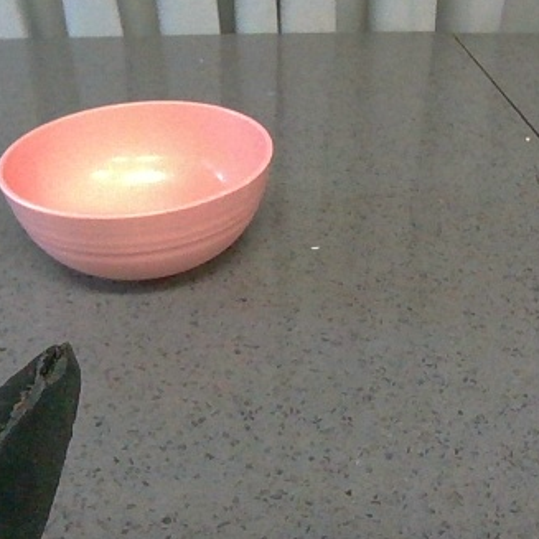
How far is the bowl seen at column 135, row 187 from my fingertips in cm?
31.9 centimeters.
